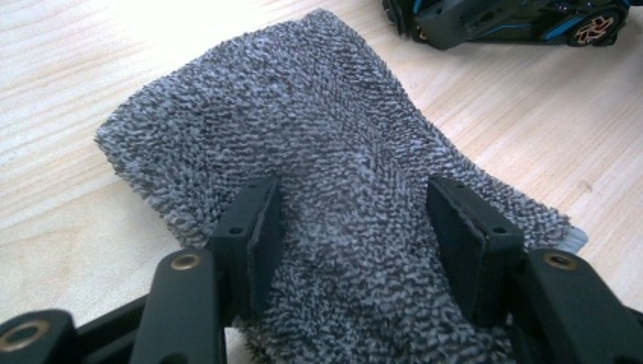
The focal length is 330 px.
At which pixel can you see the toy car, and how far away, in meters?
(522, 18), 0.166 meters

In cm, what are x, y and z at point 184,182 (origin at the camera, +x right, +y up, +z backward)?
(-3.8, 0.0, -9.2)

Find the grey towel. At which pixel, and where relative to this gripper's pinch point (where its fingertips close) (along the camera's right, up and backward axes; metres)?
(334, 143), offset (-0.006, 0.019, 0.017)

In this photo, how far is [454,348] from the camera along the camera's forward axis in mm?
72

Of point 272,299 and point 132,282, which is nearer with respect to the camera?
point 272,299

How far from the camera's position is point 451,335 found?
7.3 cm

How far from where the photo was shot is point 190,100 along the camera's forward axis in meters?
0.098

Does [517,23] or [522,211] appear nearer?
[522,211]

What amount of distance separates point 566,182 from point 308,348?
0.134 m

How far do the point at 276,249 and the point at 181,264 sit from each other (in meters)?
0.026

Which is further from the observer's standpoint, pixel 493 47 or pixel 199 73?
pixel 493 47

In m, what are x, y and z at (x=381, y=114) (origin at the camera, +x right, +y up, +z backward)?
(0.021, 0.023, -0.114)

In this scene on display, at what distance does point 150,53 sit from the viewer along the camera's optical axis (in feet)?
0.494

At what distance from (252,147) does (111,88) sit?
87mm

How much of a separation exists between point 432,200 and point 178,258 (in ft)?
0.215

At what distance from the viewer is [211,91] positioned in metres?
0.100

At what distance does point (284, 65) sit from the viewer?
0.110 m

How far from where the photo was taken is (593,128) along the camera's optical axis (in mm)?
159

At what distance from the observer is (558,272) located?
0.203 ft
